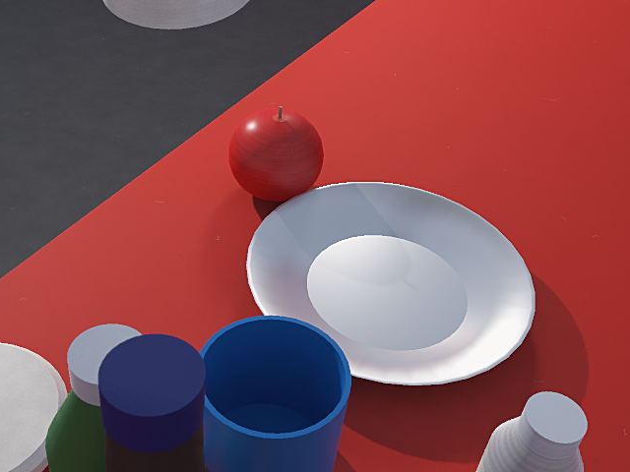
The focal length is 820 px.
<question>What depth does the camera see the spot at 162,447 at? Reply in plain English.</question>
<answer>The camera's distance to the spot at 162,447 comes out to 23.3 cm.</answer>
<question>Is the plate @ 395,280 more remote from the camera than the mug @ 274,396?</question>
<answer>yes</answer>
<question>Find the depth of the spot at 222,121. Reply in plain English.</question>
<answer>Relative to the camera, the spot at 222,121 sits at a depth of 74.7 cm.</answer>
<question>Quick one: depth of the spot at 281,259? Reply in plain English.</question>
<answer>The distance between the lens and the spot at 281,259 is 59.7 cm.</answer>
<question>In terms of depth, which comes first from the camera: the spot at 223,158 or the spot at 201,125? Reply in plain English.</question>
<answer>In the comparison between the spot at 223,158 and the spot at 201,125, the closer to the camera is the spot at 223,158.</answer>
